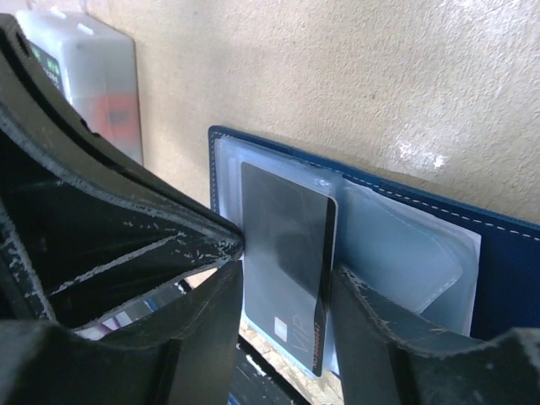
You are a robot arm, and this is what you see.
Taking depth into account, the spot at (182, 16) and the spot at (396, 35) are 12.0 centimetres apart.
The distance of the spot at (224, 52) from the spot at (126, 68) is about 9.9 centimetres.
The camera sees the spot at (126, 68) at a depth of 23.4 centimetres.
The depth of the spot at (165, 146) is 24.0 centimetres.
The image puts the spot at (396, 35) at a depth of 10.5 centimetres.
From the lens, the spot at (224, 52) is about 16.6 centimetres away.
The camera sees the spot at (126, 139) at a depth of 25.7 centimetres.
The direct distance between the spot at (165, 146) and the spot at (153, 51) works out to 5.6 centimetres.
